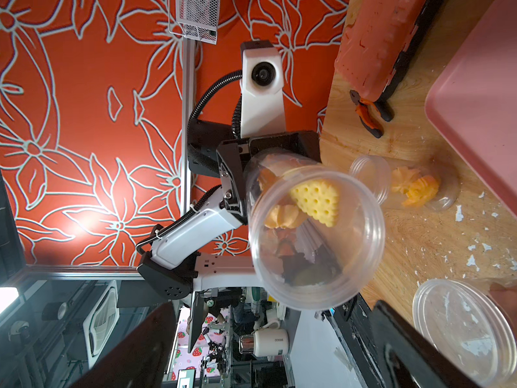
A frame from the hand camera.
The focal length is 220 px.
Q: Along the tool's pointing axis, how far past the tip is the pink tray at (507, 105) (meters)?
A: 0.188 meters
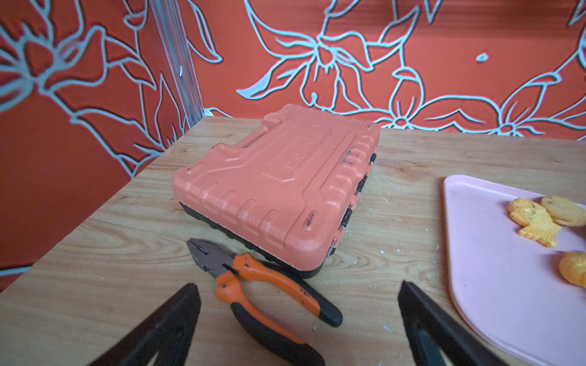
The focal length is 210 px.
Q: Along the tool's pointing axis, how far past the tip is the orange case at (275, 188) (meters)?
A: 0.125 meters
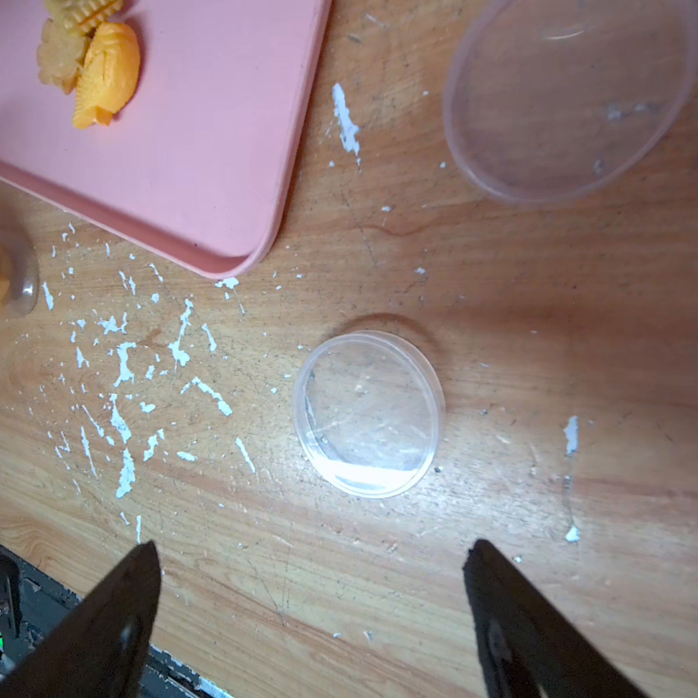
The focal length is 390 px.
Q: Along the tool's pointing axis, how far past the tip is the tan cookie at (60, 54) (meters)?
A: 0.203 meters
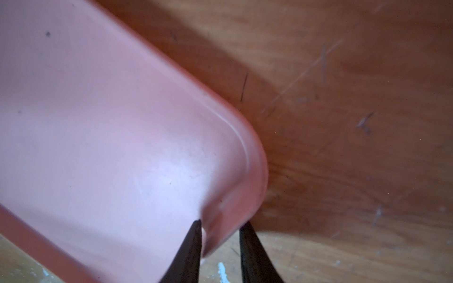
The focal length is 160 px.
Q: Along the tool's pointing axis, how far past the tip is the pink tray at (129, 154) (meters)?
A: 0.015 meters
